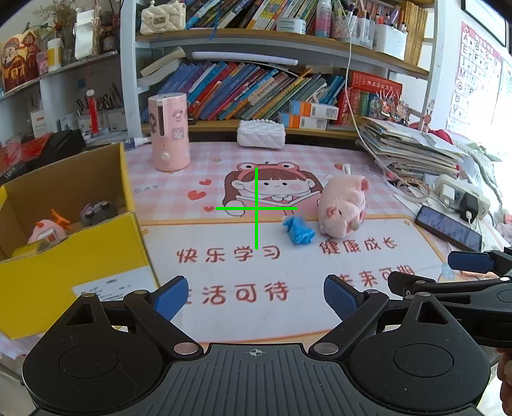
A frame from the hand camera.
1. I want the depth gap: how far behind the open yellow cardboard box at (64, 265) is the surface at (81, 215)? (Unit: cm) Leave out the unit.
13.5
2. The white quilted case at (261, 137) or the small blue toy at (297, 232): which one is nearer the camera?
small blue toy
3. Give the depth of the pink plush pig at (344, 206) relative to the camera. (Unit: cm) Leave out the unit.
31.8
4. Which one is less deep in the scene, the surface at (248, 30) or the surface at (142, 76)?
surface at (248, 30)
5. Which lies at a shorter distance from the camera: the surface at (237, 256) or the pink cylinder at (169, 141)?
surface at (237, 256)
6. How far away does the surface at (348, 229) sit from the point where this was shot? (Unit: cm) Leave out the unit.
32.2
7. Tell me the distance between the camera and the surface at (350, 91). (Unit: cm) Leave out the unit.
64.5
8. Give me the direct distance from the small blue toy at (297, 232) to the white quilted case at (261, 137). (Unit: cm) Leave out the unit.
34.6
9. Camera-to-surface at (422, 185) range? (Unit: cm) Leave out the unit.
48.0
